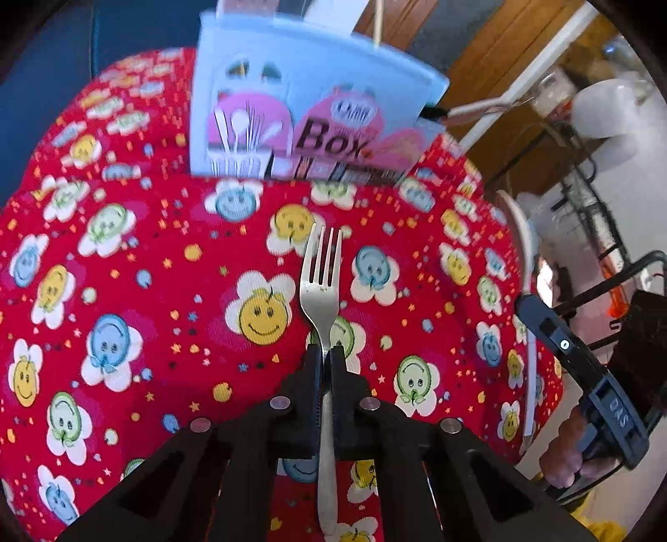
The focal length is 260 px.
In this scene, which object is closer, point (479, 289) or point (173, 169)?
point (173, 169)

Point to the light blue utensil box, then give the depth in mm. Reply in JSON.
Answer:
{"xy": [300, 104], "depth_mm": 122}

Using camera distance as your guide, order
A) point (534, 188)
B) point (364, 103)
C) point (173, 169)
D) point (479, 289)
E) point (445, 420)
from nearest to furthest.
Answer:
1. point (445, 420)
2. point (364, 103)
3. point (173, 169)
4. point (479, 289)
5. point (534, 188)

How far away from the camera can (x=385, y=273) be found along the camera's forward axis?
16.6 cm

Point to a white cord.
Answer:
(531, 375)

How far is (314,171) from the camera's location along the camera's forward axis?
0.178 meters

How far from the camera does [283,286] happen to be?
0.458ft

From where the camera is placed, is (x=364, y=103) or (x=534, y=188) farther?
(x=534, y=188)

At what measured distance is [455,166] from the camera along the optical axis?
0.301m

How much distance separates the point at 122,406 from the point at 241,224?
0.399ft

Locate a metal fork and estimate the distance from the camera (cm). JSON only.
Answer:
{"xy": [321, 287], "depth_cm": 14.1}

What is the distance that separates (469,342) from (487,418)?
2.53 inches

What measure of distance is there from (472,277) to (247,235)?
0.187 m

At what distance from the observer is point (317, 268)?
0.144 meters

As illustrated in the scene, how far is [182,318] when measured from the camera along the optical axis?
4.45 inches

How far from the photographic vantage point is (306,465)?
0.102 m

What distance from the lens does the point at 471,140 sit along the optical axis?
3.785 ft

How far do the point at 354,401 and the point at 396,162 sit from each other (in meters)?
0.186

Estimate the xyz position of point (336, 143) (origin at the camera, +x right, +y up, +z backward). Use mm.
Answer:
(6, 97, -157)

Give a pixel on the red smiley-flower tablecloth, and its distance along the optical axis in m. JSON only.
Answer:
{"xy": [124, 292], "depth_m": 0.104}

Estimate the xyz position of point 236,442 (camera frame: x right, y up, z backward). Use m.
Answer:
(-0.026, -0.044, -0.060)
